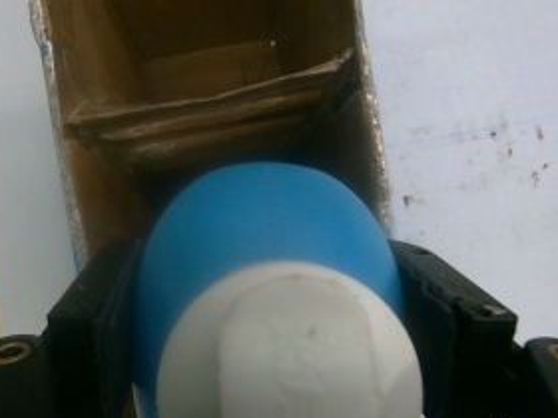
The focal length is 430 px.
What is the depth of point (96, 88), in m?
0.17
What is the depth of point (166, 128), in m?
0.18
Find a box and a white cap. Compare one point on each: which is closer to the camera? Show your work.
Box: pixel (200, 84), depth ≈ 30.6 cm
White cap: pixel (289, 393), depth ≈ 5.3 cm
Compare the depths: 5.3 < 30.6
Closer: white cap
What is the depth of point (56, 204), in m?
0.32
